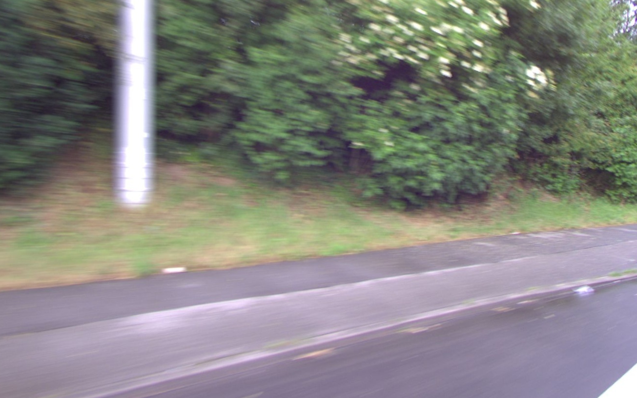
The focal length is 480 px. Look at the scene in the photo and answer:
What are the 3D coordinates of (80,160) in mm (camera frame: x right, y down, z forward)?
(-3691, -583, 7580)

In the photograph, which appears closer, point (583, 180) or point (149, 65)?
point (149, 65)

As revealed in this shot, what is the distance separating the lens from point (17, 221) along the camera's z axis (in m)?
6.16

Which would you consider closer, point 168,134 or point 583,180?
point 168,134

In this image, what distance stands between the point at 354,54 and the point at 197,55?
2842 mm

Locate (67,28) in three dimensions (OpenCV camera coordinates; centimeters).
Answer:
(-339, -222, 646)

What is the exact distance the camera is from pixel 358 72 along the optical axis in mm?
7881

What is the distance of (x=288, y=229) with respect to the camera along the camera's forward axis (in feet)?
23.9

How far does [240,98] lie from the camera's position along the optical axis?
26.5 feet

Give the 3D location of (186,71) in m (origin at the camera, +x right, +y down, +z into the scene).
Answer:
(-2.10, -1.96, 7.64)

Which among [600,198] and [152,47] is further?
[600,198]

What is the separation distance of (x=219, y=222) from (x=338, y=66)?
2.99m

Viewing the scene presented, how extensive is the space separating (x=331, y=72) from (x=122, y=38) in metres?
3.06

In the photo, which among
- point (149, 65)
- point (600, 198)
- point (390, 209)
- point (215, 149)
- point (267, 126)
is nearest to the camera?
point (149, 65)

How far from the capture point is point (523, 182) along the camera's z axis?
1245 centimetres

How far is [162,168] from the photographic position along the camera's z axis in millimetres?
8038

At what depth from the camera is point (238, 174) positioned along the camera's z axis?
27.5 feet

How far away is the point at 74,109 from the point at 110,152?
862mm

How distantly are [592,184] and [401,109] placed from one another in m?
8.38

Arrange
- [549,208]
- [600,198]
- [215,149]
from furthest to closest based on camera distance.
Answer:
[600,198] → [549,208] → [215,149]

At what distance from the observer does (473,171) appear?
9.06 metres

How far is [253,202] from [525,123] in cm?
631

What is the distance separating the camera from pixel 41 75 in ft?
19.9
